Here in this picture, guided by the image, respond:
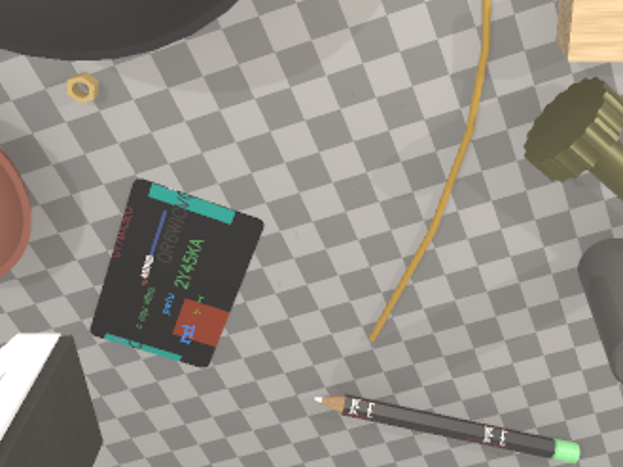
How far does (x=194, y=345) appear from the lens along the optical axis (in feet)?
1.158

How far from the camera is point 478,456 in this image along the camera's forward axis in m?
0.378

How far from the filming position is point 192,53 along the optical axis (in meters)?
0.278

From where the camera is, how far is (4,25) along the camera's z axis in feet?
0.773

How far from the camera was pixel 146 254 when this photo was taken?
0.328 m

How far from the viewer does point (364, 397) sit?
36.3 centimetres

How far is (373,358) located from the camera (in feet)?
1.145
